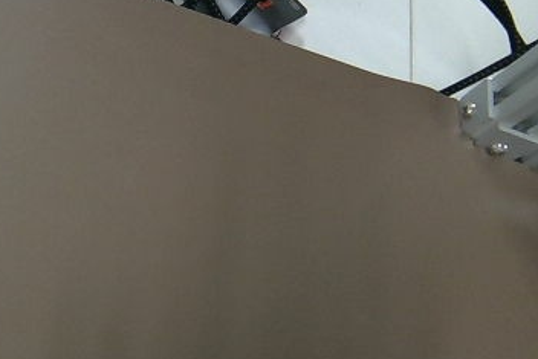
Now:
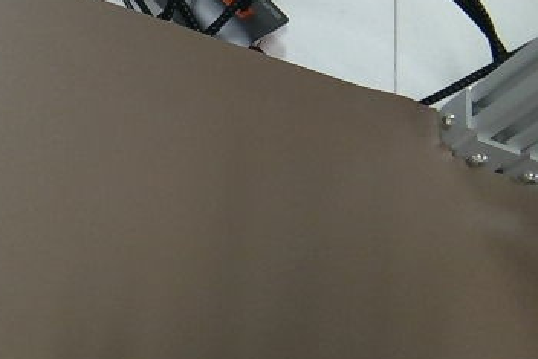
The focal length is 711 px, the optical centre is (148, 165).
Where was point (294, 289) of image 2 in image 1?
[319, 274]
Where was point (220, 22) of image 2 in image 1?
[243, 12]
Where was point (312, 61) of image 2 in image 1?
[330, 53]
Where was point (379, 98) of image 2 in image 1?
[401, 88]
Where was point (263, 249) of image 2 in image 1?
[288, 235]
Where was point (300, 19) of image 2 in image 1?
[318, 10]
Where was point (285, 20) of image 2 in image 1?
[303, 11]
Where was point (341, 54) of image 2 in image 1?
[358, 45]
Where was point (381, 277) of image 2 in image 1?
[403, 263]
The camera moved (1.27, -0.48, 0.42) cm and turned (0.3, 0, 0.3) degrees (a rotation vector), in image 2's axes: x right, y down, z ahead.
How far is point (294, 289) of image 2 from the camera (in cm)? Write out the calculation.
Match in image 1: (319, 274)
Lens distortion: small
Corrected for the turn = (319, 274) rotated by (-0.3, 0, -0.3) degrees = (320, 277)
Parallax in x = 320 − 294 = 26 px
Pixels from centre = 320 − 148 = 172 px
Depth = (focal length × move right − pixels from centre × move ahead) / parallax = (711 × 1.27 − 172 × 0.42) / 26 = (902.97 − 72.24) / 26 = 830.73 / 26 = 32.0 cm
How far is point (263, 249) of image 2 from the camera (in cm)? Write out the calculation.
Match in image 1: (288, 235)
Lens distortion: small
Corrected for the turn = (288, 235) rotated by (-0.3, 0, -0.3) degrees = (288, 238)
Parallax in x = 288 − 263 = 25 px
Pixels from centre = 288 − 148 = 140 px
Depth = (focal length × move right − pixels from centre × move ahead) / parallax = (711 × 1.27 − 140 × 0.42) / 25 = (902.97 − 58.8) / 25 = 844.17 / 25 = 33.8 cm
